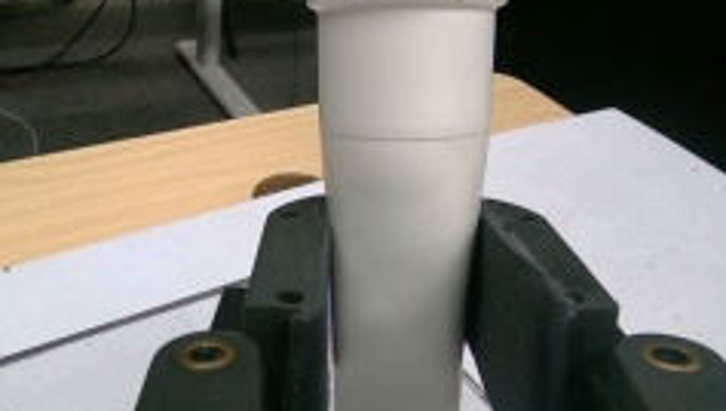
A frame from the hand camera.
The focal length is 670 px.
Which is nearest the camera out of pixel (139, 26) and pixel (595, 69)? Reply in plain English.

Pretty sure it's pixel (595, 69).

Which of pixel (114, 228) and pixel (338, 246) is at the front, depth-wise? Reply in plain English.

Pixel (338, 246) is closer to the camera.

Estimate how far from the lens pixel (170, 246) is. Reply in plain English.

Maybe 10.9 inches.

